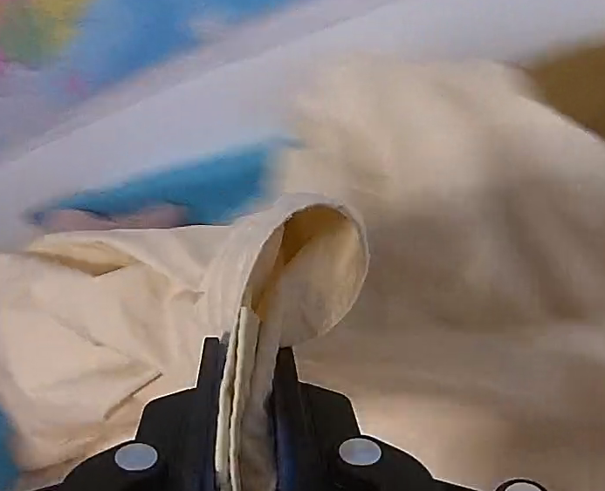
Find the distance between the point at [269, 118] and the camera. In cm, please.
43.1
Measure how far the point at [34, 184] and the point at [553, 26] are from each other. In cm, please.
63.9
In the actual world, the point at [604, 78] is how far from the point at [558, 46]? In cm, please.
5.5
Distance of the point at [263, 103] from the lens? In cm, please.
41.8
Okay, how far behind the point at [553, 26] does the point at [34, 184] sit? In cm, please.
38.1
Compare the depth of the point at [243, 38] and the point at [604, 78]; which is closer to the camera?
point at [604, 78]
